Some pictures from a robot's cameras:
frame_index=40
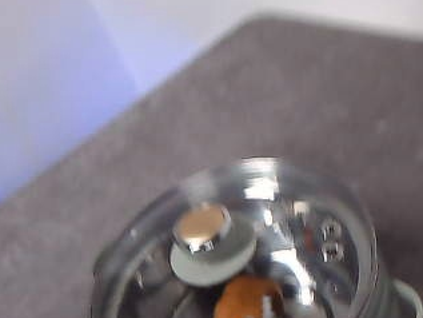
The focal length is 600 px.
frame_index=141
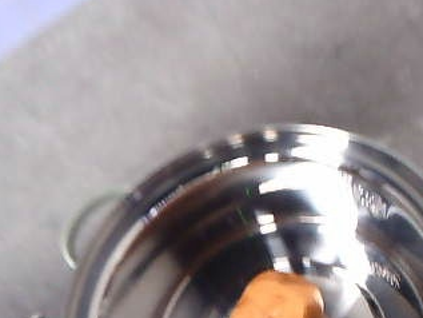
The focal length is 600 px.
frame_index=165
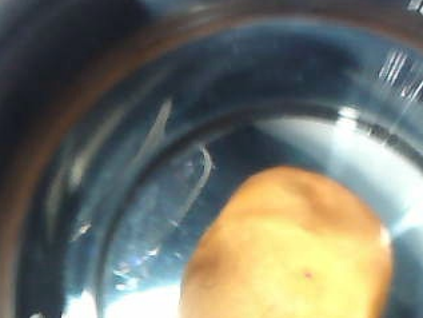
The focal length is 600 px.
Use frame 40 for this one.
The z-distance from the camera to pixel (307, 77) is 91.2 centimetres.
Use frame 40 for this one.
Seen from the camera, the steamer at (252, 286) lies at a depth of 50.2 centimetres.
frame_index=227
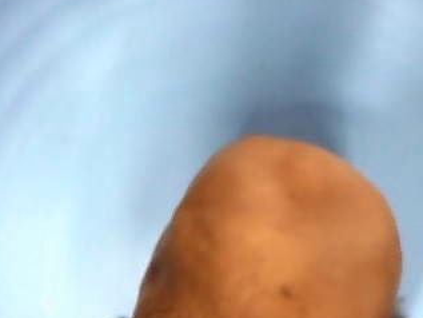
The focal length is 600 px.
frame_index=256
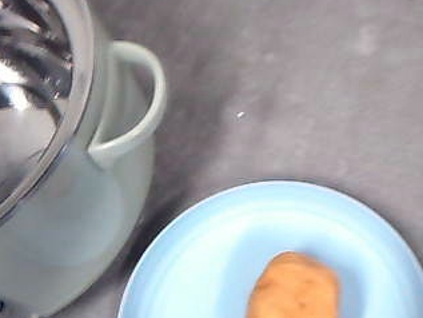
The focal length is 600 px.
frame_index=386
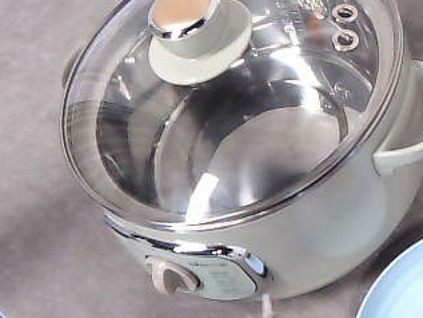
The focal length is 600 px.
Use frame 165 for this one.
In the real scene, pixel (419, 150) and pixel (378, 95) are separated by 2.6 centimetres, point to point.
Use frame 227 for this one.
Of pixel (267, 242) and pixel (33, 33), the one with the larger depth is pixel (33, 33).
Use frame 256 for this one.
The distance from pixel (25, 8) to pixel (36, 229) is 15.7 centimetres.
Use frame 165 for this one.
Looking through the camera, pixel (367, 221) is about 15.2 centimetres away.
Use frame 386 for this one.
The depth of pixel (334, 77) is 48.2 centimetres.
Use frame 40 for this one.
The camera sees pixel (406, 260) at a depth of 58.8 centimetres.
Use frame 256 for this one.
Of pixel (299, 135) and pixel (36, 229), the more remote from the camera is pixel (299, 135).
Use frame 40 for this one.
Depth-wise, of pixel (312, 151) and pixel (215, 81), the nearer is pixel (312, 151).
